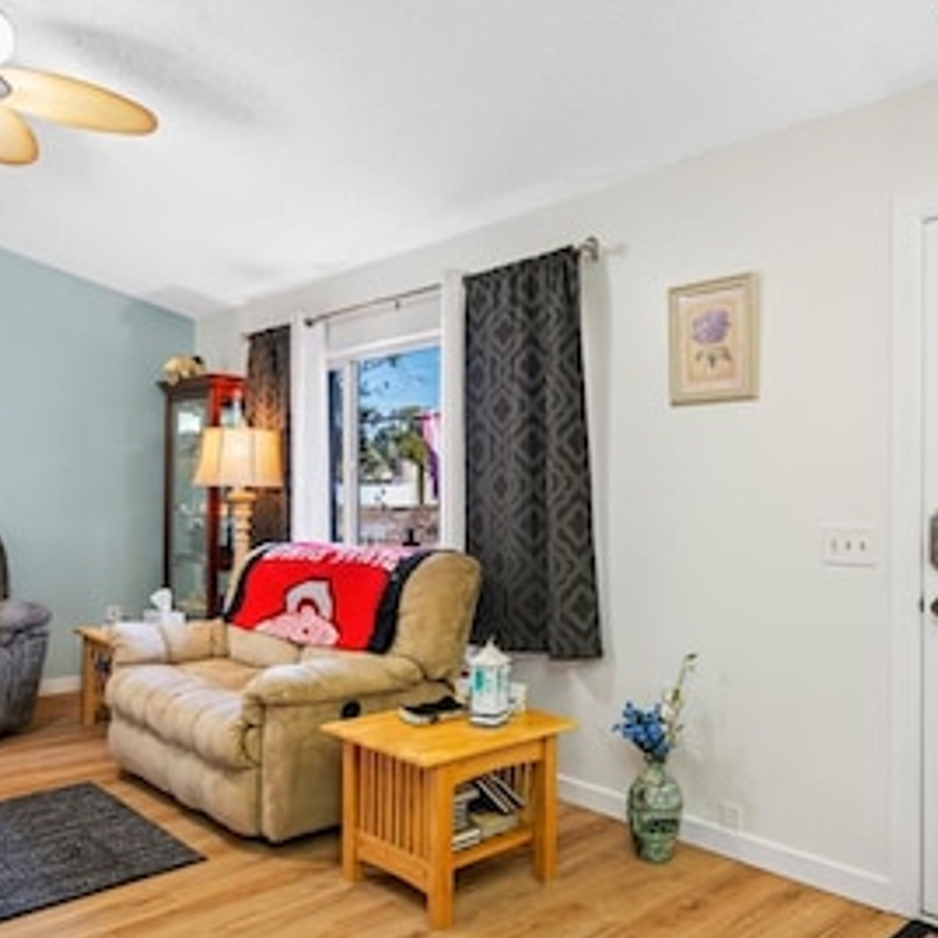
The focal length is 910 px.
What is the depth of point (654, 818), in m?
2.859
